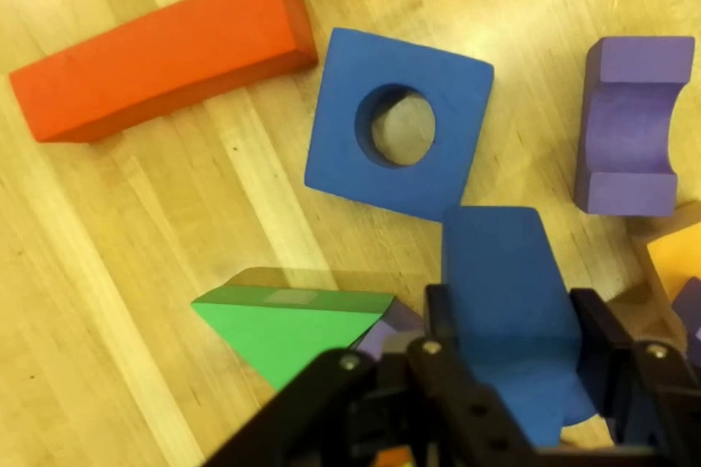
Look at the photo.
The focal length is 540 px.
Could you tell me the width of the blue block at pixel [378, 68]? Roughly is fine. Reply in plain English.
Answer:
About 75 mm.
